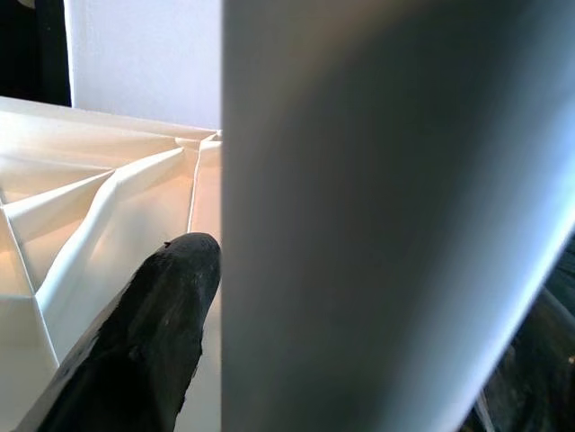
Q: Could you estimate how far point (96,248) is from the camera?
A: Estimated at 200 millimeters.
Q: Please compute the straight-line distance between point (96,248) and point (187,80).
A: Close to 395 millimeters.
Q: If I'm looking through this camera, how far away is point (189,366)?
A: Somewhere near 69 millimeters.
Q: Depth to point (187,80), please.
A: Somewhere near 531 millimeters.
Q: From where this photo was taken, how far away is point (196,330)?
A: 72 millimeters from the camera.
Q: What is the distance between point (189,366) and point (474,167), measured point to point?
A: About 69 millimeters apart.
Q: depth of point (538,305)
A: Somewhere near 64 millimeters.
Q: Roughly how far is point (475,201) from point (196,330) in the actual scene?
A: I'd say 62 millimeters.
